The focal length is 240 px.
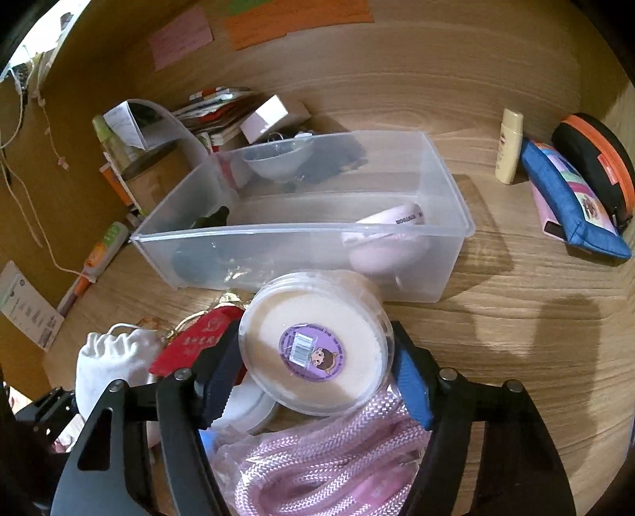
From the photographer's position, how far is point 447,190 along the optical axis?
143 mm

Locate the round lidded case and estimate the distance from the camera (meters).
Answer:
(314, 345), 0.098 meters

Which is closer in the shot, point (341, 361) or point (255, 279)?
point (341, 361)

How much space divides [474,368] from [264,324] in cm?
13.4

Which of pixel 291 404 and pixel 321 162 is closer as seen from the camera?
pixel 291 404

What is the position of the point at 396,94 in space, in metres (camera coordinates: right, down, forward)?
(0.110, -0.226, 0.256)

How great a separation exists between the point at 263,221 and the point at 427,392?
0.817ft

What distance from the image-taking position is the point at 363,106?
28.4 cm

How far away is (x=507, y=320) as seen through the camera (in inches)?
5.38

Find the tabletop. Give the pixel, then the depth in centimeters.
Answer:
(516, 337), 12.5 centimeters

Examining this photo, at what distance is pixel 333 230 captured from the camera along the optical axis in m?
0.128

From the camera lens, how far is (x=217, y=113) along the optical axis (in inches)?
9.48

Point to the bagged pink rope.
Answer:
[318,461]

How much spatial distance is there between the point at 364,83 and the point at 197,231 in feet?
0.931

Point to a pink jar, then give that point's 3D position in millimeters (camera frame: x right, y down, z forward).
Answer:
(393,238), at (43, -14, 126)

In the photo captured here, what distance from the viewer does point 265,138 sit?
0.296m

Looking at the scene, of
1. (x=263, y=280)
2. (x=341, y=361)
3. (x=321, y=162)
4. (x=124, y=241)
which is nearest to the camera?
(x=341, y=361)

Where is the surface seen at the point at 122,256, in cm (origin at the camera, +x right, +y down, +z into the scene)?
(-31.2, -1.4, 31.2)

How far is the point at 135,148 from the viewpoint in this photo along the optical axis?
10.79 inches

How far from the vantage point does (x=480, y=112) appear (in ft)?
0.736

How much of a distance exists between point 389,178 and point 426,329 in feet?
0.568
